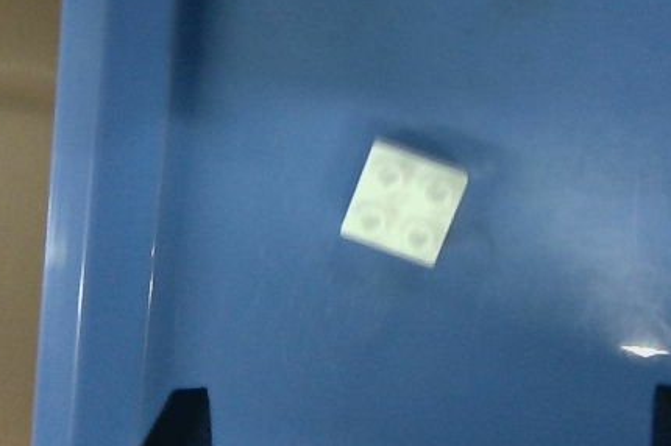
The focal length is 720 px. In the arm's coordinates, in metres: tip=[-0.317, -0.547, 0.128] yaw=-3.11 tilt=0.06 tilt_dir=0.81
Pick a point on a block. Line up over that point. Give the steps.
Block: pixel (406, 201)
Going straight down, the gripper lands at: (425, 247)
Gap right in the picture ≈ -0.007 m
Gap up in the picture ≈ 0.017 m
Picture right, in the arm's axes = (cos(yaw), sin(yaw)) = (cos(-3.11), sin(-3.11)) = (-1.000, -0.032)
Picture up, in the arm's axes = (-sin(yaw), cos(yaw)) = (0.032, -1.000)
Move = gap right * picture right + gap up * picture up = -0.007 * (-1.000, -0.032) + 0.017 * (0.032, -1.000) = (0.008, -0.017) m
Target = tip + move = (-0.317, -0.547) + (0.008, -0.017) = (-0.309, -0.564) m
Distance to move = sqrt(0.008^2 + (-0.017)^2) = 0.019 m
Lined up before the move (within 0.02 m)? 0.019 < 0.02, so yes
